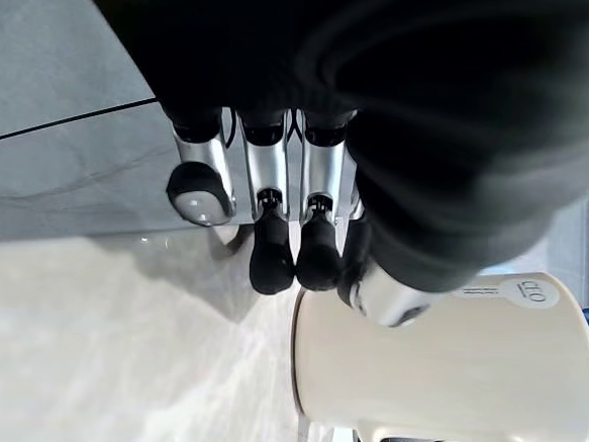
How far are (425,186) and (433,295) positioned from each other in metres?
0.038

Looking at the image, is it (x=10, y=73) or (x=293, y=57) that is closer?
(x=293, y=57)

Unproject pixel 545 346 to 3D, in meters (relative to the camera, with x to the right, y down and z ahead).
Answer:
(0.116, 0.058, 0.139)

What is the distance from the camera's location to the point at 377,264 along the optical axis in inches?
3.27

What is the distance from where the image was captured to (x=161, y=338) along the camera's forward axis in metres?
0.068

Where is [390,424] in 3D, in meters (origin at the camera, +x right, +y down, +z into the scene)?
(0.048, 0.103, 0.150)

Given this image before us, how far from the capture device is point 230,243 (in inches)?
4.47

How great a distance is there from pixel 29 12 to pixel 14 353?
0.661 meters

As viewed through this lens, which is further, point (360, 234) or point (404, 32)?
point (360, 234)

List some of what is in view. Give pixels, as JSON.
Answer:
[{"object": "cup", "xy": [456, 369]}]

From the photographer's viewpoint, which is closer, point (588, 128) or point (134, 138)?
point (588, 128)

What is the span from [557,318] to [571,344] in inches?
0.53

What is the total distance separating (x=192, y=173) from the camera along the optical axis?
106 millimetres

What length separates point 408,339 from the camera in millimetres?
157

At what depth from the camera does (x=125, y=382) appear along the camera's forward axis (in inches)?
2.29

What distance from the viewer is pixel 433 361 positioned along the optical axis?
14.9cm

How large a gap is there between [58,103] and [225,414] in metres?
0.577

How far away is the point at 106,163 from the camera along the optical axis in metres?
0.491
